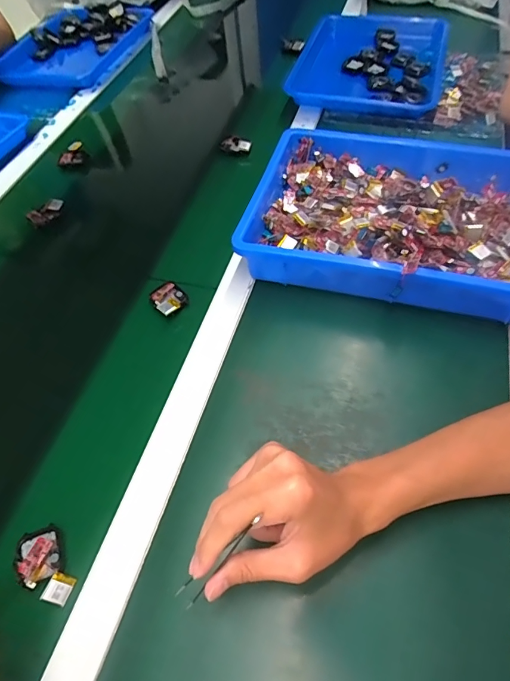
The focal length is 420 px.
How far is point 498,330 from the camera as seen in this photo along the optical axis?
17.98 inches

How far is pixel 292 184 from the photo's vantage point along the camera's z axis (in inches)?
22.50

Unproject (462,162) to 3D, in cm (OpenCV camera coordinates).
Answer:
(27.2, -23.0, 55.0)

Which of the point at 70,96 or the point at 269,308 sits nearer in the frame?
the point at 269,308

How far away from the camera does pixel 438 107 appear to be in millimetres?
676

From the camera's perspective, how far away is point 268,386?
43.1 cm

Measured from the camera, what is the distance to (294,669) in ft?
0.955

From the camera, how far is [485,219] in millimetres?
493

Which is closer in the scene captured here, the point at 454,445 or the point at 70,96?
the point at 454,445

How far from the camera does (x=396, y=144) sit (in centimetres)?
56.0

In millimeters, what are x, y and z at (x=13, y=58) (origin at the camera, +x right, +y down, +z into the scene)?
(-504, -587, 963)

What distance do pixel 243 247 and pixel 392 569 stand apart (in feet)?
1.133

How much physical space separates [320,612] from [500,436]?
0.658 ft

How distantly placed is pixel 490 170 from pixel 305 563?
0.532 metres

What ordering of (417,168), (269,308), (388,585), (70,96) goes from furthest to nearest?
(70,96) → (417,168) → (269,308) → (388,585)

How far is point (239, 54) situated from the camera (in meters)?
1.494

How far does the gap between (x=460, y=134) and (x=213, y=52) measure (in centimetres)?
99.0

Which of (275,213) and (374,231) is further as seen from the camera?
(275,213)

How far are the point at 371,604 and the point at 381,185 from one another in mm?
452

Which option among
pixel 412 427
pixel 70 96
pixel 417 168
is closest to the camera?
pixel 412 427

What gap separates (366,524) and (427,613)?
0.083 meters

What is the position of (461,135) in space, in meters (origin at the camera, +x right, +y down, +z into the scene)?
(0.333, -0.326, 0.680)

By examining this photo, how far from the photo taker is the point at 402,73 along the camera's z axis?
0.748 metres
